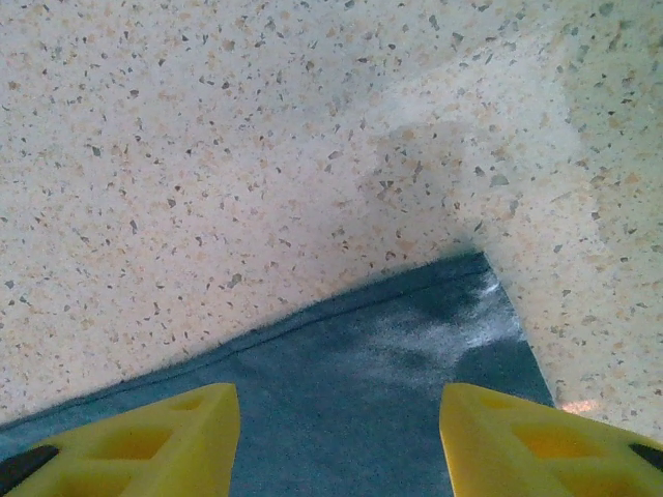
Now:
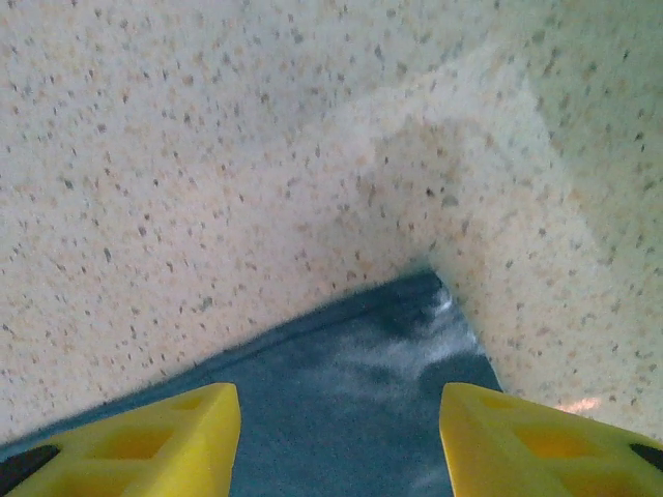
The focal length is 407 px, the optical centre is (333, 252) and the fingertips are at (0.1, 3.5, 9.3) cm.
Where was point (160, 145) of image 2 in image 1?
[195, 113]
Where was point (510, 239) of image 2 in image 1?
[560, 222]
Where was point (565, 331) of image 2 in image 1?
[612, 320]
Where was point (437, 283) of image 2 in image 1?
[484, 265]
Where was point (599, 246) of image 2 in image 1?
[654, 232]
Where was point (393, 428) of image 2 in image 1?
[425, 415]
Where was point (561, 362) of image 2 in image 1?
[606, 353]
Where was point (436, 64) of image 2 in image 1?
[494, 37]
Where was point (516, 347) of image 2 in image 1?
[559, 335]
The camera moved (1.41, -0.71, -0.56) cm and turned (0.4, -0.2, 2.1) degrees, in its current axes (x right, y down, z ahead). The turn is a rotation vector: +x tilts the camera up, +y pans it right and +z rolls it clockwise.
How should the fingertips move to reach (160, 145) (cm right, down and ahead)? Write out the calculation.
In image 1: (195, 113)
Lens distortion: small
Corrected for the turn = (195, 113) rotated by (-0.4, 0.2, -2.1) degrees = (192, 121)
Parallax in x = 192 - 160 = 32 px
Pixels from centre = 192 - 333 = -141 px
Depth = (focal length * move right - pixels from centre * move ahead) / parallax = (407 * 1.41 - (-141) * (-0.56)) / 32 = (573.87 - 78.96) / 32 = 494.91 / 32 = 15.5 cm
Right of the camera = (x - centre x) * depth / focal length = (160 - 333) * 15.5 / 407 = -6.6 cm
Down from the camera = (y - centre y) * depth / focal length = (145 - 252) * 15.5 / 407 = -4.1 cm
Offset = (right, down, depth) - fingertips = (-6.6, -4.1, 15.5) - (0.1, 3.5, 9.3) = (-6.7, -7.6, 6.2) cm
Would the fingertips close on that exact spot? no
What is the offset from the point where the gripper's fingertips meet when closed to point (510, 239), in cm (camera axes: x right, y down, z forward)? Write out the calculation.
In image 1: (560, 222)
Lens distortion: small
Corrected for the turn = (560, 222) rotated by (-0.4, 0.2, -2.1) degrees = (561, 216)
Parallax in x = 561 - 510 = 51 px
Pixels from centre = 561 - 333 = 228 px
Depth = (focal length * move right - pixels from centre * move ahead) / parallax = (407 * 1.41 - 228 * (-0.56)) / 51 = (573.87 - (-127.68)) / 51 = 701.55 / 51 = 13.8 cm
Right of the camera = (x - centre x) * depth / focal length = (510 - 333) * 13.8 / 407 = 6.0 cm
Down from the camera = (y - centre y) * depth / focal length = (239 - 252) * 13.8 / 407 = -0.4 cm
Offset = (right, down, depth) - fingertips = (6.0, -0.4, 13.8) - (0.1, 3.5, 9.3) = (5.9, -3.9, 4.5) cm
Would the fingertips close on that exact spot? no
